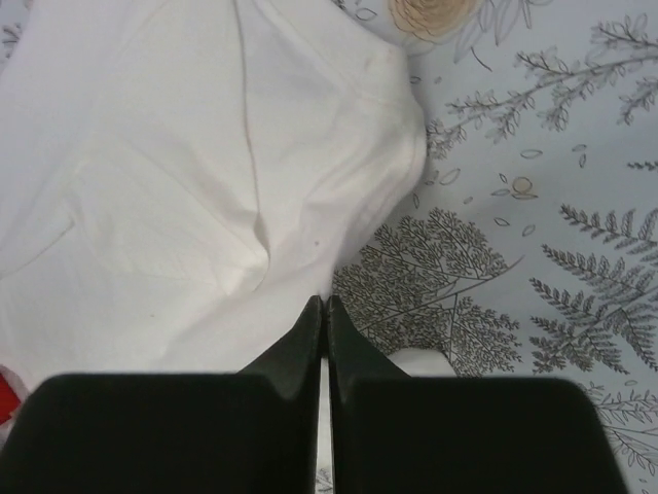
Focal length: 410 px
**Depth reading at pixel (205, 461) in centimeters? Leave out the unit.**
3.0

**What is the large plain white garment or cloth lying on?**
A patterned sheet

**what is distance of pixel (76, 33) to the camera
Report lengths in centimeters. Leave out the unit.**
27.3

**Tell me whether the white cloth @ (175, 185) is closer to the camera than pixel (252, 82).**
no

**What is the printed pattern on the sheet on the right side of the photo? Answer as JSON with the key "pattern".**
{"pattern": "leaves and ferns"}

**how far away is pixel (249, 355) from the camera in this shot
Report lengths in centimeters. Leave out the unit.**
30.6

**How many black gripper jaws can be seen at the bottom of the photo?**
Two

